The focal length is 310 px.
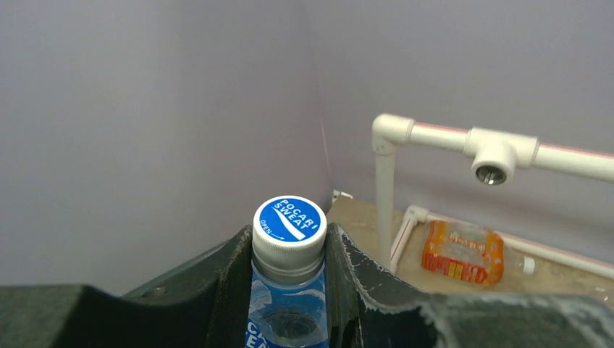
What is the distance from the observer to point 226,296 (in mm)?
82

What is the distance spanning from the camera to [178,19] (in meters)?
0.38

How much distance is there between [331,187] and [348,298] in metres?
0.77

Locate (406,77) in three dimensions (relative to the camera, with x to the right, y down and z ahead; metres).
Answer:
(0.168, -0.171, 0.549)

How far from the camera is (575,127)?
458mm

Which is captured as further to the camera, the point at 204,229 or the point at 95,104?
the point at 204,229

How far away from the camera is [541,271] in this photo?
0.60 metres

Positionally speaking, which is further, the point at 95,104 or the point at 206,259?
the point at 95,104

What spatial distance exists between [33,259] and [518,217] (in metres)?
0.76

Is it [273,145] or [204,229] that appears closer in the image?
[204,229]

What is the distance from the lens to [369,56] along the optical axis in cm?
56.0

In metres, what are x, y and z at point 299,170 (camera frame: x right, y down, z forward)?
(-0.026, -0.010, 0.695)

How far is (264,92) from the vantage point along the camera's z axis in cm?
54.0

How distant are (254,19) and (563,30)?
0.42 meters

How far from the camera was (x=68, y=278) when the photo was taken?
351 mm

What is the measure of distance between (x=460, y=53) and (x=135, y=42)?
450 mm

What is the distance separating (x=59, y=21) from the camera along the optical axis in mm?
287

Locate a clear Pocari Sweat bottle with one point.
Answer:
(288, 304)
